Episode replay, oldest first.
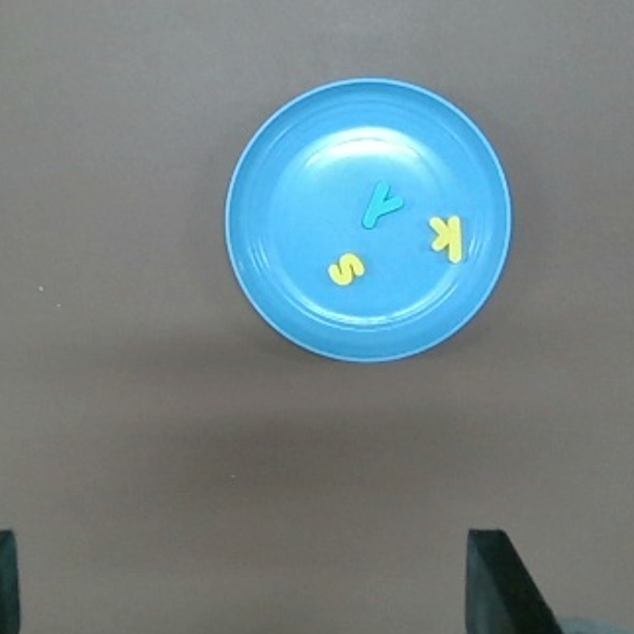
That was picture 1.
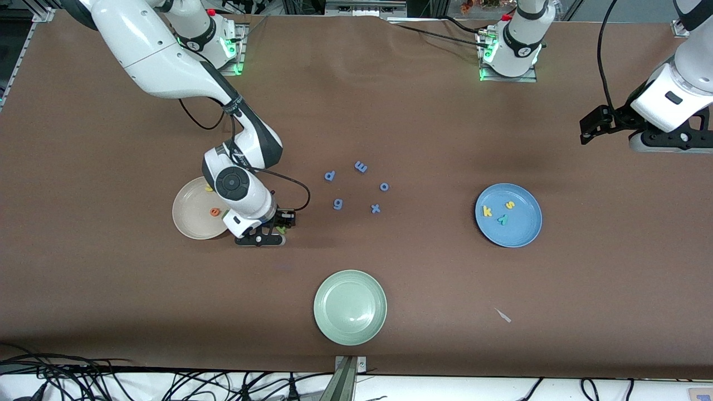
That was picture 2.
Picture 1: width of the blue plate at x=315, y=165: 7.8 inches.
